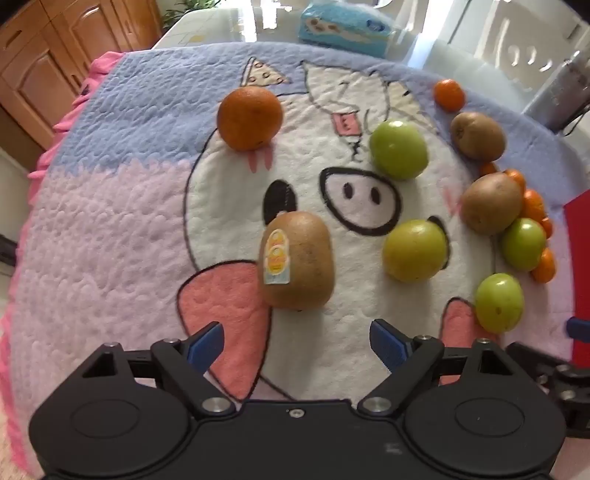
Report the point-to-point distance between the spot at pixel (146, 123) and the spot at pixel (274, 380). Reply in plain English. -> Taking depth into account, the spot at pixel (146, 123) and the spot at pixel (274, 380) are 27.4 centimeters apart.
Distance of the spot at pixel (207, 301) from camera < 9 centimeters? -> no
What's the distance to the spot at pixel (452, 265) from the camera position? Reply in plain English. -> The photo places the spot at pixel (452, 265) at a depth of 20.9 centimeters.
Estimate depth: the spot at pixel (419, 280). Reply in plain English. -> The depth of the spot at pixel (419, 280) is 18.6 centimeters.
which is deeper the spot at pixel (146, 123) or the spot at pixel (279, 366)
Reply in plain English. -> Between the spot at pixel (146, 123) and the spot at pixel (279, 366), the greater distance from the camera belongs to the spot at pixel (146, 123).
Please tell me the depth of the spot at pixel (274, 380) as seen from the camera. Reply in plain English. -> The depth of the spot at pixel (274, 380) is 18.1 centimeters.
i need the depth for the spot at pixel (305, 95)
Reply in plain English. -> The spot at pixel (305, 95) sits 24.8 centimeters from the camera.
